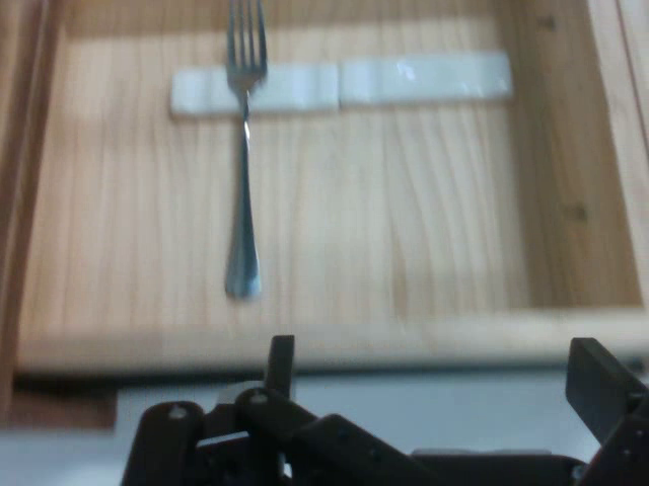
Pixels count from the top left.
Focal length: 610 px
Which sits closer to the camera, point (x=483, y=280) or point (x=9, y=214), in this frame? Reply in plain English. Comparing how far point (x=483, y=280) and point (x=9, y=214) are from the camera, the nearer is point (x=9, y=214).
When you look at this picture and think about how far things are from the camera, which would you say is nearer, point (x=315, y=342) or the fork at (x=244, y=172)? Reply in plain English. Point (x=315, y=342) and the fork at (x=244, y=172) differ in depth, and the closer of them is point (x=315, y=342).
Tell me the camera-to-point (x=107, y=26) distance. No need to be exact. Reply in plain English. The camera is separated from point (x=107, y=26) by 452 mm.
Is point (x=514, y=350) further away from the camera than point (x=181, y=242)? No.
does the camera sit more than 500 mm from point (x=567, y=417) No.
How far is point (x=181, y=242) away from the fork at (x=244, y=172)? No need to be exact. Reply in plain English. Going straight from point (x=181, y=242) to the fork at (x=244, y=172) covers 62 mm.
